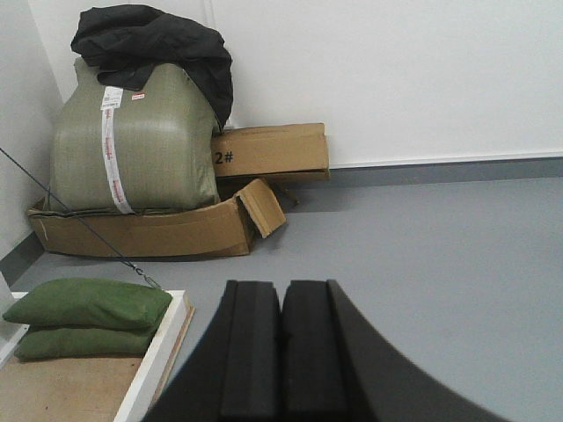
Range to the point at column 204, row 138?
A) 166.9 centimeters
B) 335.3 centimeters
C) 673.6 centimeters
A)
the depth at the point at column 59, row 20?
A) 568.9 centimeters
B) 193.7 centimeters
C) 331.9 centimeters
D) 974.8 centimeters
B)
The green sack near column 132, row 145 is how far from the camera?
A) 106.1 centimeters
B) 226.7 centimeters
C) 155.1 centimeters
C)
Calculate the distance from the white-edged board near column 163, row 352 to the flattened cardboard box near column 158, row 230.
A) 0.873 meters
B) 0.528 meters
B)
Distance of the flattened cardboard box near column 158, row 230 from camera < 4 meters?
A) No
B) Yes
B)
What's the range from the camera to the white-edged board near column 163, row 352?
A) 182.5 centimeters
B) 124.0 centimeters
B)
